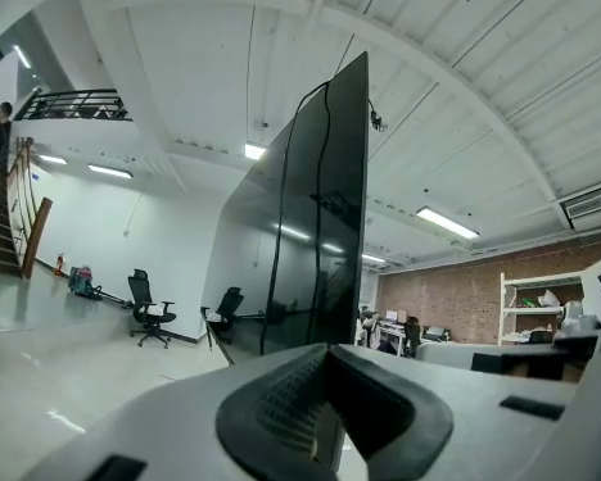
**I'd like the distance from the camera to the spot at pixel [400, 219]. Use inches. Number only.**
114.1

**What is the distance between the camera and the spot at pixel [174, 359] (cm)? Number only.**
213.3

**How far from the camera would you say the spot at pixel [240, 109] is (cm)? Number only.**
182.5

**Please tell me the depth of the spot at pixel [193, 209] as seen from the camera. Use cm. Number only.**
349.8

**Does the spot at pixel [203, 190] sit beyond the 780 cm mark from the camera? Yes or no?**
no

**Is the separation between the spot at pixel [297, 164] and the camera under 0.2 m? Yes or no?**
no

